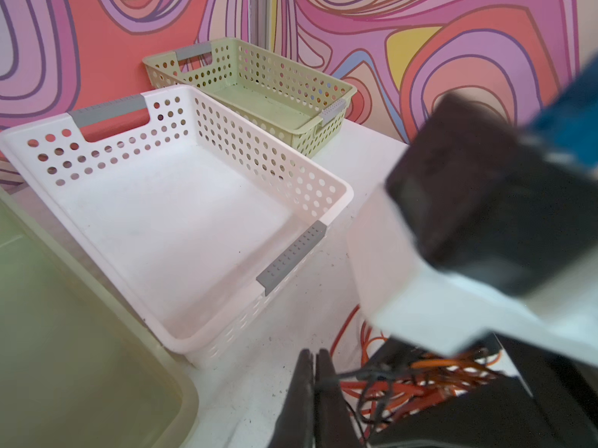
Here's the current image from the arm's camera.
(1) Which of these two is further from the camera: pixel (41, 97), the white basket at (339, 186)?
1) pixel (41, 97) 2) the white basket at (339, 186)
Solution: 1)
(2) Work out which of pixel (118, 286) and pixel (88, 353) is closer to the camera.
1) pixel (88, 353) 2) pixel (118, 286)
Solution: 2)
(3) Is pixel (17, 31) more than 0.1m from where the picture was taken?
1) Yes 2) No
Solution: 1)
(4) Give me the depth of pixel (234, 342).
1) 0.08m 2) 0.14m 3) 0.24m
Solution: 3)
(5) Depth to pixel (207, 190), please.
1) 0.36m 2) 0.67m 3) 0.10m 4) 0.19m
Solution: 1)
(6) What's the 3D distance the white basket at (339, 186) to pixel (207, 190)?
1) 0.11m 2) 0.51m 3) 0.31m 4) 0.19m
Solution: 4)
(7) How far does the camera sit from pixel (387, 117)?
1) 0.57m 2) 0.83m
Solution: 1)
